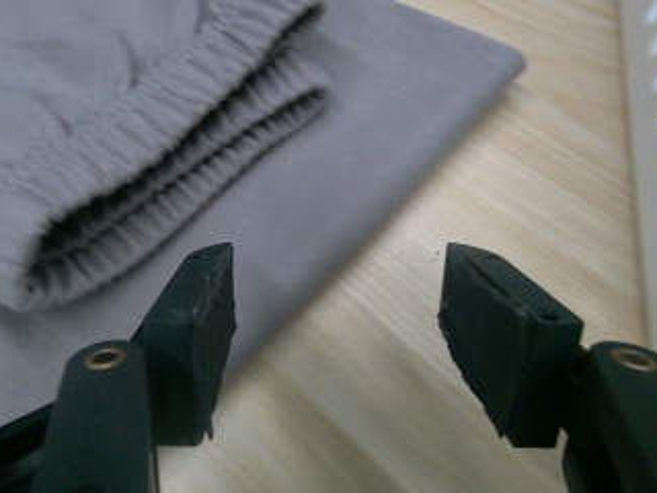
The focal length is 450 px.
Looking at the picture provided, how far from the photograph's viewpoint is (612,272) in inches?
5.14

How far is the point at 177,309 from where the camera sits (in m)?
0.07

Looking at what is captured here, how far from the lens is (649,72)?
0.16 metres

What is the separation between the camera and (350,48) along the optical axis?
0.18 m

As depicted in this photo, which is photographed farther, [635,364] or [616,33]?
[616,33]

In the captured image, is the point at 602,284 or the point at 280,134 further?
the point at 280,134

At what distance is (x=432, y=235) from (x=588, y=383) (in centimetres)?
7.6

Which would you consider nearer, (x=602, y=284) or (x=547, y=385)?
(x=547, y=385)

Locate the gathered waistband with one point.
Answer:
(173, 132)

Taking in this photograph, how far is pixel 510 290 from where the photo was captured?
77 mm

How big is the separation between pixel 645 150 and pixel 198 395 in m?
0.16

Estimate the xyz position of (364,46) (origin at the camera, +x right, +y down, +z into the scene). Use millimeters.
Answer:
(14, -79, 177)

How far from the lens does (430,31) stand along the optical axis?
0.581ft

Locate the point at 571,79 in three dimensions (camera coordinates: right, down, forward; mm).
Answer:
(87, -60, 166)

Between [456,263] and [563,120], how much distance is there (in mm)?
96

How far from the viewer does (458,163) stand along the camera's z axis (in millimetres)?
150

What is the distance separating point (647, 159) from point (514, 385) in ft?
0.38

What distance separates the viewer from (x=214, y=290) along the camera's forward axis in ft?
0.26
